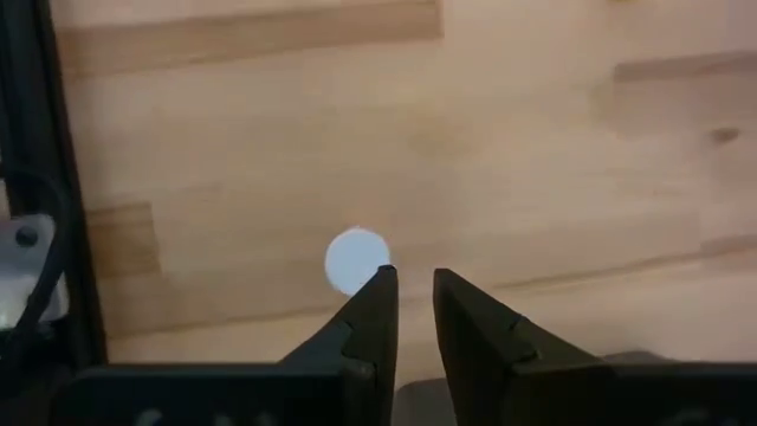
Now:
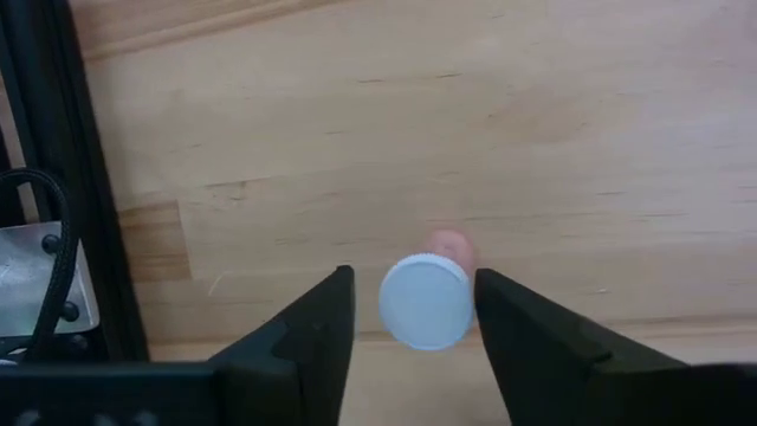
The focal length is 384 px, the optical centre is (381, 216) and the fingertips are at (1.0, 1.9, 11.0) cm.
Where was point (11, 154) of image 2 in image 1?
out of view
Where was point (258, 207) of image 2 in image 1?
[219, 207]
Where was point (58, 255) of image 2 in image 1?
[51, 248]
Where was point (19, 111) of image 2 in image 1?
[1, 115]
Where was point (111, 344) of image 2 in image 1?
[78, 337]
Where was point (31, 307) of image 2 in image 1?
[8, 297]
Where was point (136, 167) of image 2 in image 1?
[111, 171]
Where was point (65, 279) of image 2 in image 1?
[56, 273]
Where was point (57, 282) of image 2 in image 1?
[48, 275]
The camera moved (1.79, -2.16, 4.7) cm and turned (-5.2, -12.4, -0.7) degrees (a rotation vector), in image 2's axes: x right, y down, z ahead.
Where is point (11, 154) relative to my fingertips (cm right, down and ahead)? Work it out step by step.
In image 1: out of view, so can't triangulate
Depth by eye ≈ 17.1 cm
Right of the camera ≈ -16.7 cm
Down from the camera ≈ -2.8 cm
From the fingertips = (right, down, depth) - fingertips = (-16.7, -2.8, 17.1) - (1.0, 1.9, 11.0) = (-17.7, -4.7, 6.1) cm
Between the fingers? no
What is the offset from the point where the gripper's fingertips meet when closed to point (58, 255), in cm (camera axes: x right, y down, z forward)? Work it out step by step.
In image 1: (51, 248)
Lens distortion: small
With the camera's turn undone = (51, 248) rotated by (5.2, 12.4, 0.7) degrees = (175, 208)
Shift in x = 175 - 58 = 117 px
Pixels from centre = 175 - 381 = -206 px
Depth = (focal length · move right - pixels from centre · move ahead) / shift = (384 · 1.79 - (-206) · 4.7) / 117 = (687.36 - (-968.2)) / 117 = 1655.56 / 117 = 14.2 cm
Right of the camera ≈ -12.1 cm
Down from the camera ≈ 1.4 cm
From the fingertips = (right, down, depth) - fingertips = (-12.1, 1.4, 14.2) - (1.0, 1.9, 11.0) = (-13.1, -0.5, 3.2) cm
Between the fingers? no
